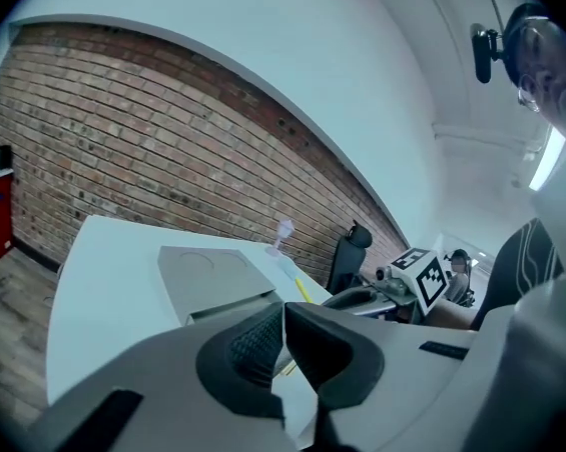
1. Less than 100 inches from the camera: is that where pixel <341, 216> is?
yes
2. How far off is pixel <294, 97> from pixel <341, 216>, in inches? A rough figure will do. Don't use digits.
thirty-five inches
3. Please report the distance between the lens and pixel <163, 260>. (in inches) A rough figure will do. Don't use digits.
ten inches
